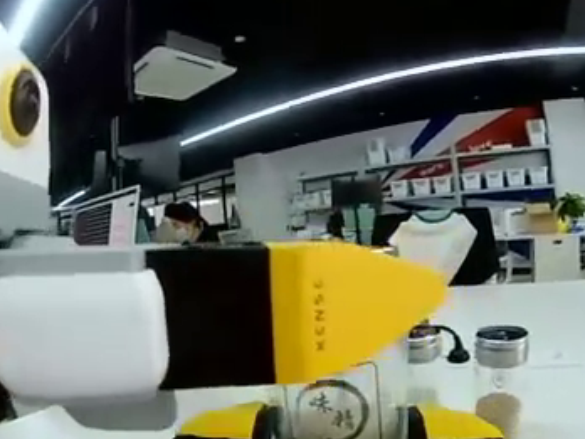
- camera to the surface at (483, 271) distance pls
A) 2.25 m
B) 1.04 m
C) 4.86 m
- B)
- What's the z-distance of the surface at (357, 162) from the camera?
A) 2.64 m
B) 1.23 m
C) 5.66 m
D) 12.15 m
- C)
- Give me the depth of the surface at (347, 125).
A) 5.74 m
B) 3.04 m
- A)
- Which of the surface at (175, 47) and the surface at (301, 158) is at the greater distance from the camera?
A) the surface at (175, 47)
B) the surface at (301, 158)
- B)
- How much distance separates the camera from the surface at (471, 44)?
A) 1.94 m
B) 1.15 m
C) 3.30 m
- C)
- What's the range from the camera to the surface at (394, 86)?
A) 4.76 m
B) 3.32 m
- A)
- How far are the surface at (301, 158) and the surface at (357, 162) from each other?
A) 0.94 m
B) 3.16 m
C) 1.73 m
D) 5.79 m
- A)
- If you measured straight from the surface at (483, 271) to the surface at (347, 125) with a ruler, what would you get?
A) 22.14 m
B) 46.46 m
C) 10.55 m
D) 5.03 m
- D)
